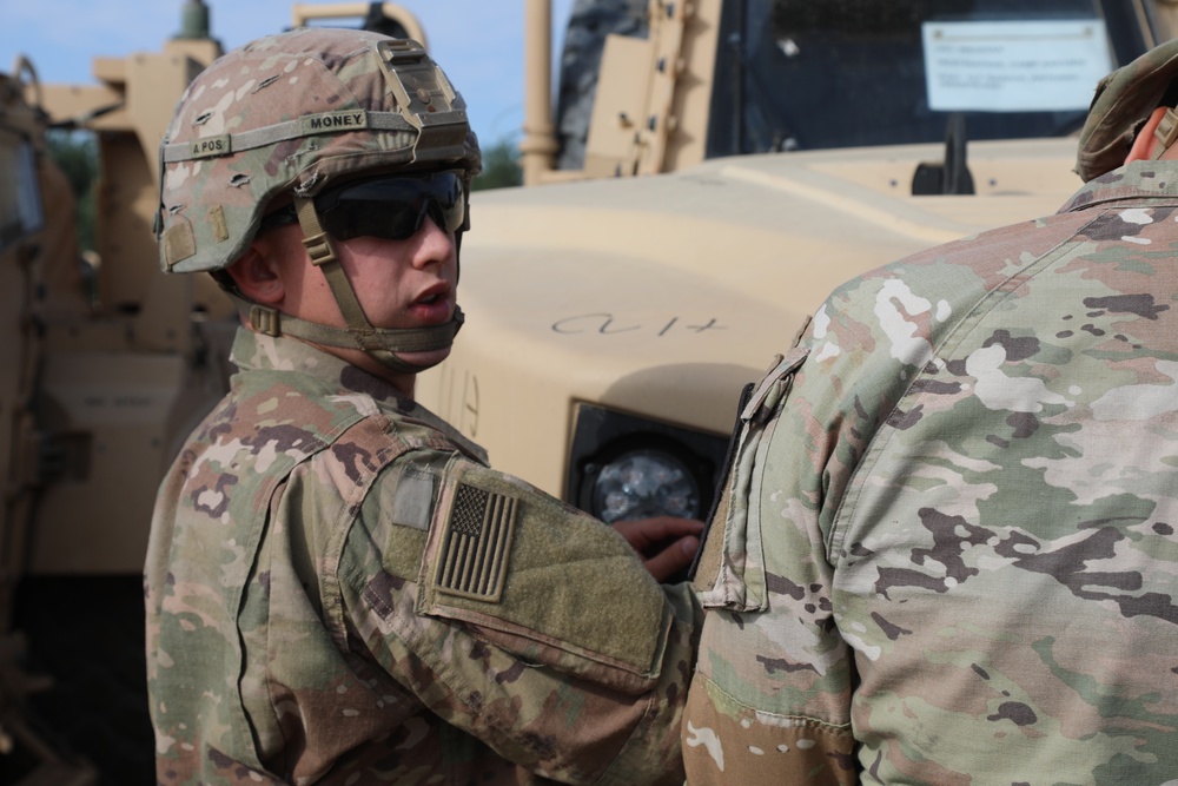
Between the collar of uniform at 338,380 and the shoulder sleeve pocket at 740,502, the one lying at greater depth is the collar of uniform.
Going straight from the shoulder sleeve pocket at 740,502 to the collar of uniform at 338,380 covers 0.4 m.
